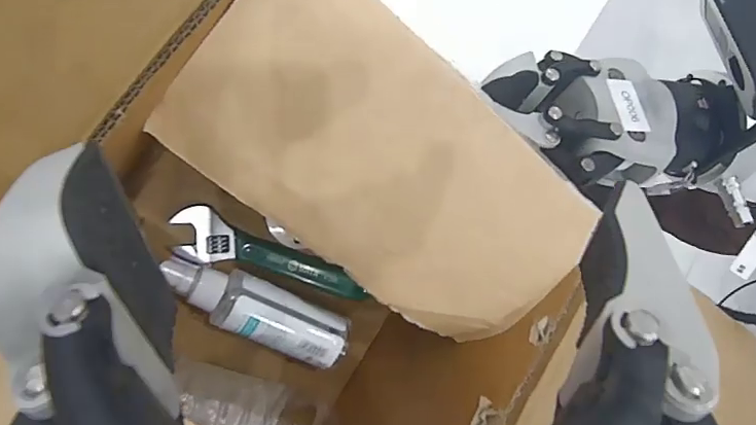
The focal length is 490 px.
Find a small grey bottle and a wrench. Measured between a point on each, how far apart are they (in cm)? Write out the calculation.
Small grey bottle: pixel (262, 318), depth ≈ 32.8 cm
Wrench: pixel (209, 234), depth ≈ 32.5 cm
Gap across the image ≈ 6.7 cm
Depth gap = 32.8 − 32.5 = 0.3 cm
Total distance = √(gap across the image² + depth gap²) = √(6.7² + 0.3²) = 6.7 cm
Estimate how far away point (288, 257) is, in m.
0.346
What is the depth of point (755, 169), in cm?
28.4
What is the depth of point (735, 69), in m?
0.205
